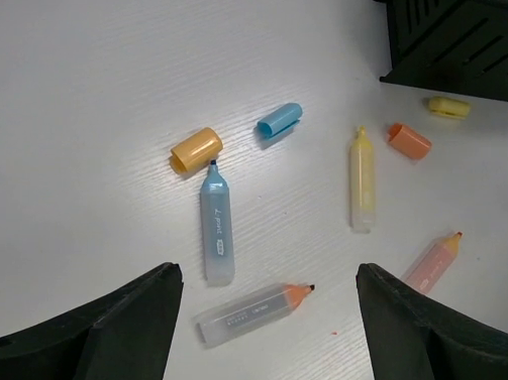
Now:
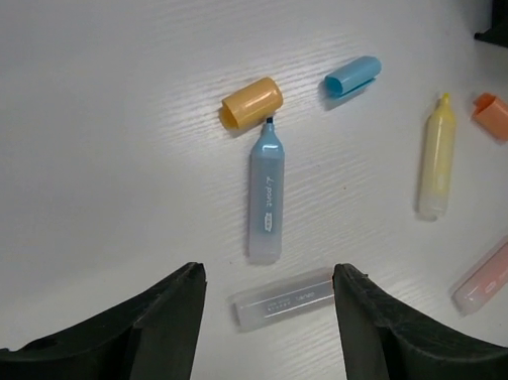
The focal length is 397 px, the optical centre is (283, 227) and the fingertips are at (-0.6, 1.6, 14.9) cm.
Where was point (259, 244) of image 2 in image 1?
[214, 268]
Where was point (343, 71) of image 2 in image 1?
[272, 116]
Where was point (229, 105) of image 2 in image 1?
[177, 153]
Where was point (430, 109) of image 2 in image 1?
[351, 140]
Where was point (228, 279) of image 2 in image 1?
[191, 302]
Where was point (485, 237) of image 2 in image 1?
[414, 242]
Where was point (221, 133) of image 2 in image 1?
[173, 177]
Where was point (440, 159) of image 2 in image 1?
[364, 180]
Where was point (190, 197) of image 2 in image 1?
[149, 233]
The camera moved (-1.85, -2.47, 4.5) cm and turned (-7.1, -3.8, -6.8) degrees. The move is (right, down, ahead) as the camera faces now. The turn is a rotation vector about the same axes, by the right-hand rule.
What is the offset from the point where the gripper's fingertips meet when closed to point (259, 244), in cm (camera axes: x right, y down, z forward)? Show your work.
Same point in image 1: (214, 268)
Lens distortion: small
With the camera's turn undone = (214, 268) rotated by (7.1, 3.8, 6.8) degrees = (240, 212)
Parallax in y = 212 - 244 = -32 px
Pixels from centre = 212 - 227 = -15 px
Depth = (focal length * move down - pixels from centre * move ahead) / parallax = (397 * (-2.47) - (-15) * 4.5) / (-32) = (-980.59 - (-67.5)) / (-32) = -913.09 / (-32) = 28.5 cm
Right of the camera = (x - centre x) * depth / focal length = (259 - 283) * 28.5 / 397 = -1.7 cm
Down from the camera = (y - centre y) * depth / focal length = (244 - 227) * 28.5 / 397 = 1.2 cm
From the fingertips = (right, down, depth) - fingertips = (-1.7, 1.2, 28.5) - (-0.6, 1.6, 14.9) = (-1.1, -0.4, 13.6) cm
Between the fingers? no
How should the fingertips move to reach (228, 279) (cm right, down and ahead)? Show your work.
Same point in image 1: (191, 302)
Lens distortion: small
With the camera's turn undone = (191, 302) rotated by (7.1, 3.8, 6.8) degrees = (214, 242)
Parallax in y = 242 - 279 = -37 px
Pixels from centre = 242 - 227 = 15 px
Depth = (focal length * move down - pixels from centre * move ahead) / parallax = (397 * (-2.47) - 15 * 4.5) / (-37) = (-980.59 - 67.5) / (-37) = -1048.09 / (-37) = 28.3 cm
Right of the camera = (x - centre x) * depth / focal length = (228 - 283) * 28.3 / 397 = -3.9 cm
Down from the camera = (y - centre y) * depth / focal length = (279 - 227) * 28.3 / 397 = 3.7 cm
From the fingertips = (right, down, depth) - fingertips = (-3.9, 3.7, 28.3) - (-0.6, 1.6, 14.9) = (-3.3, 2.1, 13.4) cm
Between the fingers? no
